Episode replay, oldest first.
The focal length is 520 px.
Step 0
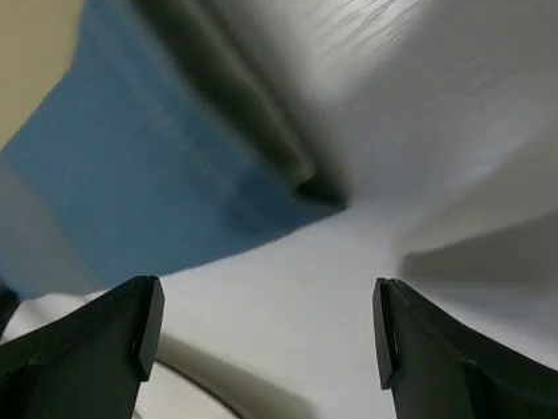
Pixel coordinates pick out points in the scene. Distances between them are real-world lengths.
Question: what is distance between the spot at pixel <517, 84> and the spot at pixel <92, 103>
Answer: It's about 14.1 cm.

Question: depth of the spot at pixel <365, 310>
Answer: Somewhere near 17.2 cm.

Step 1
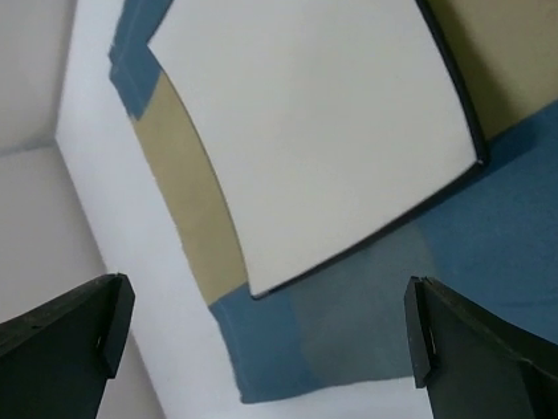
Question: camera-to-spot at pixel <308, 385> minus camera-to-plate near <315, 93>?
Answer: It's 9.1 cm deeper.

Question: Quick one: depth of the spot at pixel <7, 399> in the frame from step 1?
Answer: It's roughly 9.0 cm from the lens.

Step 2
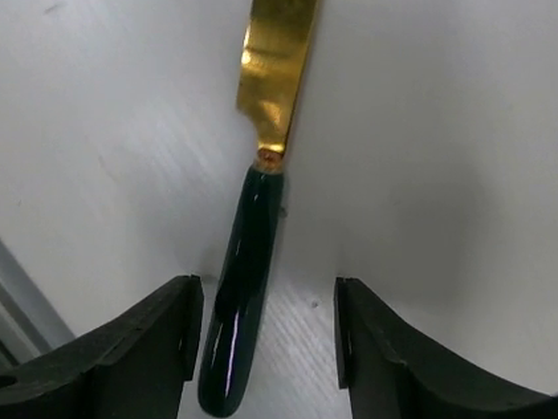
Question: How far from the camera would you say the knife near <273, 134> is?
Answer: Looks like 13.4 cm.

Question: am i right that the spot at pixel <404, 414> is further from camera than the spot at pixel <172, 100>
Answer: No

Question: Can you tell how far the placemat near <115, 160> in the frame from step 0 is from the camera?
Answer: Roughly 20.1 cm.

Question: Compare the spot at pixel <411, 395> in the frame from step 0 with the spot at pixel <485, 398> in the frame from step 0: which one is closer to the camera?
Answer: It's the spot at pixel <485, 398> in the frame from step 0.

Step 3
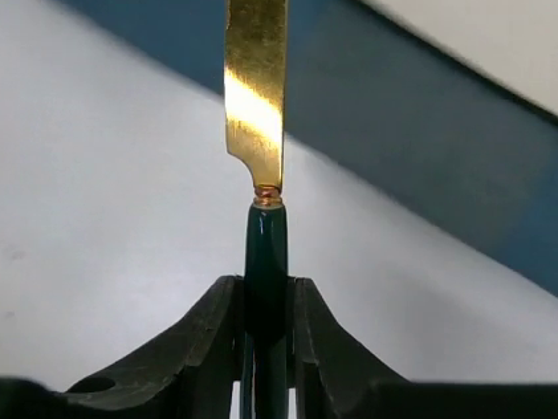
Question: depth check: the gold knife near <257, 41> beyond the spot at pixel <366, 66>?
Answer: No

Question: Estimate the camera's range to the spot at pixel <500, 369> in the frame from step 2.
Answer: About 14.8 cm.

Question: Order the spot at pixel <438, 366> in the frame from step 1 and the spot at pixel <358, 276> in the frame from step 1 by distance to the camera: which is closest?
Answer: Pretty sure it's the spot at pixel <438, 366> in the frame from step 1.

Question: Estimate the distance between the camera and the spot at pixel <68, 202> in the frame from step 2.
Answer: Approximately 15.3 cm.

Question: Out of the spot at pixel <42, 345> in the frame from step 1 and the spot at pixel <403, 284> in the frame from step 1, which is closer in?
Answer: It's the spot at pixel <42, 345> in the frame from step 1.

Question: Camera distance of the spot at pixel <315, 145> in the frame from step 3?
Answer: The spot at pixel <315, 145> in the frame from step 3 sits about 27.1 cm away.

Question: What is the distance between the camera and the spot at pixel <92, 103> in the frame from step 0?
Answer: I'd estimate 18.4 cm.

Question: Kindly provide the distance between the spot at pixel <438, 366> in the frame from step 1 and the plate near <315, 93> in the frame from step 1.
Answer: It comes to 17.8 cm.

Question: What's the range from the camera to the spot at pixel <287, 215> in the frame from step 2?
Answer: Approximately 14.4 cm.

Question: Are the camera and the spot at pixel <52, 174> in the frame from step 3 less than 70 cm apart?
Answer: Yes

